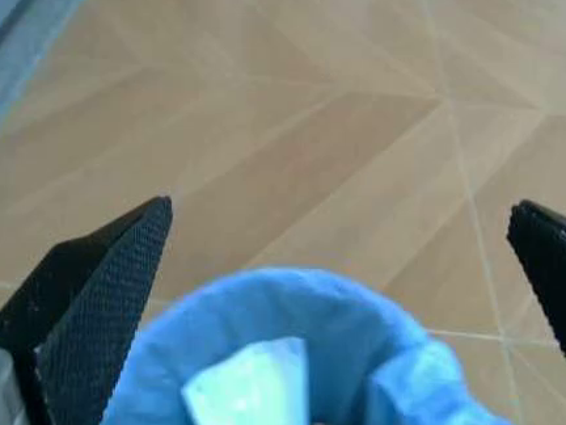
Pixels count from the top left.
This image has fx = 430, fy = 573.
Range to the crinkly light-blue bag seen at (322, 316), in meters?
0.31 m.
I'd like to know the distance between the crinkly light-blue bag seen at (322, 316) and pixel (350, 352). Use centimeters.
3 cm.
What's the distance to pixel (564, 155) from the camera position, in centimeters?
76 cm.
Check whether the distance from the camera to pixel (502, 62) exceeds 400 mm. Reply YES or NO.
YES.
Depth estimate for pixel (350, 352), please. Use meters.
0.31 m.
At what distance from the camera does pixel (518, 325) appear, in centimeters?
57 cm.
